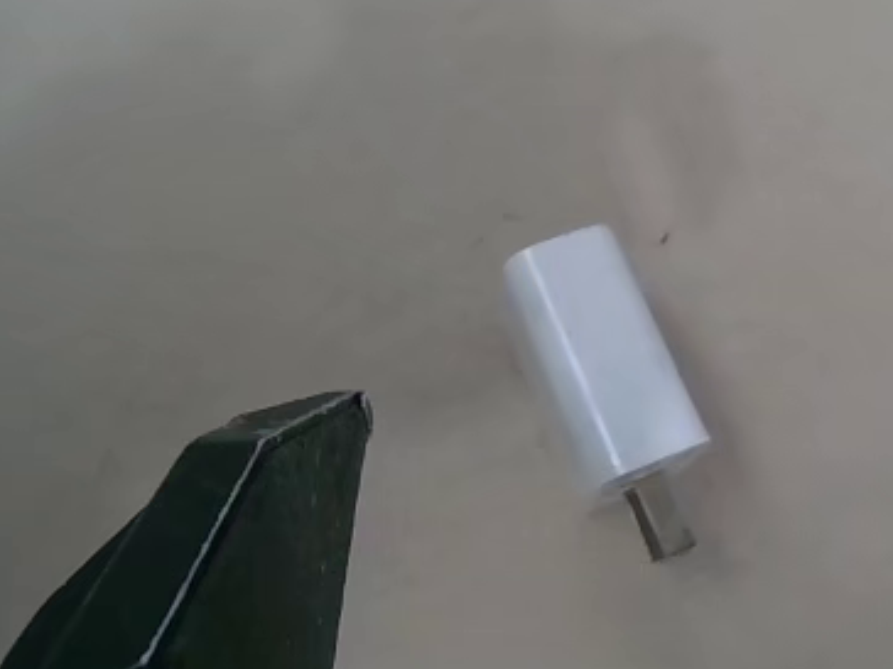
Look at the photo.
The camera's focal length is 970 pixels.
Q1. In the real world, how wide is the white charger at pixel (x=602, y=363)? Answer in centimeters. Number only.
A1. 2.2

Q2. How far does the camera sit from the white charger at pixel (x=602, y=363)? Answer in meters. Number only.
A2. 0.167

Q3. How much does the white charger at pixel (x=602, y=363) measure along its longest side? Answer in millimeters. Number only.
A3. 63

